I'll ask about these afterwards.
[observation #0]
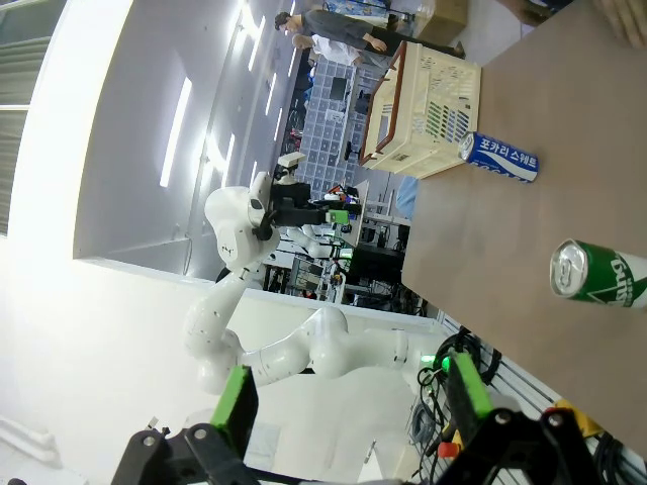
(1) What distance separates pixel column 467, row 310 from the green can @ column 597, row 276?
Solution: 1.5 feet.
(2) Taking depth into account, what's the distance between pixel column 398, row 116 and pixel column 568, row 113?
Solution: 1.2 feet.
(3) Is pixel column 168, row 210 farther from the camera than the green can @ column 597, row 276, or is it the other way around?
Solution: Pixel column 168, row 210.
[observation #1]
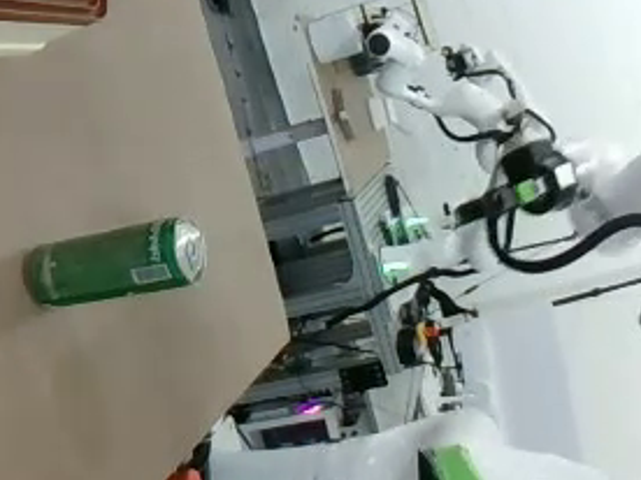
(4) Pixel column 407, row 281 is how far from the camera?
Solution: 8.8 feet.
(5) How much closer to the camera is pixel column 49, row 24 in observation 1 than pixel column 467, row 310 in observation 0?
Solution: 1.1 feet.
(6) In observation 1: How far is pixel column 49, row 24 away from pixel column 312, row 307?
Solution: 8.3 feet.
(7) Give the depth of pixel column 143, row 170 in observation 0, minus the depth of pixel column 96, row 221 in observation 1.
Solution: 5.8 feet.
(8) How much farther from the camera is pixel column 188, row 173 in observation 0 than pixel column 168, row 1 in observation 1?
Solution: 7.9 feet.
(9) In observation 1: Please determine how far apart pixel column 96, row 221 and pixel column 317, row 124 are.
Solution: 6.8 feet.
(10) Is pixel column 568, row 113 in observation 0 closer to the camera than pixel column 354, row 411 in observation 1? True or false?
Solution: True.
